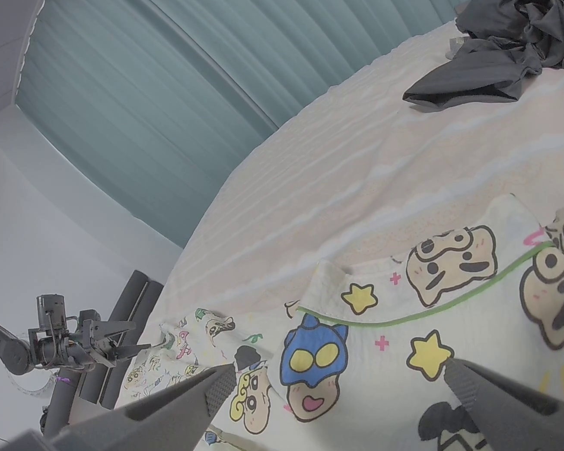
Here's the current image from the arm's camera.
### how far point (319, 402) from point (515, 222)
(Unit: cm)
13.6 cm

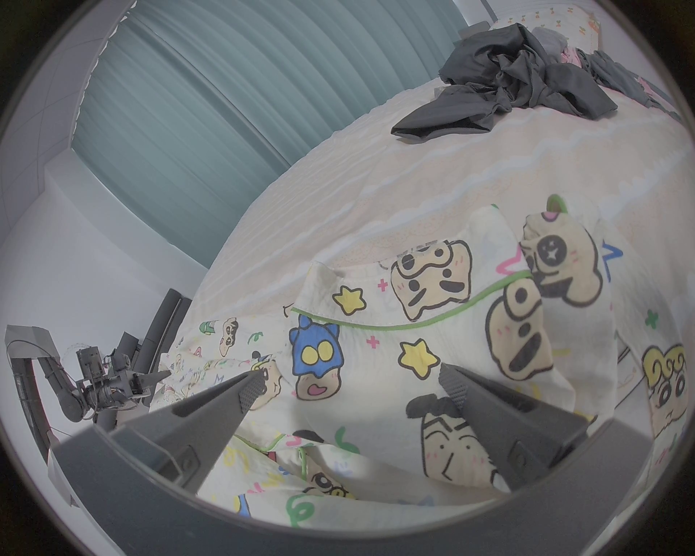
### how far point (492, 179) from point (230, 285)
(Unit: cm)
43.6 cm

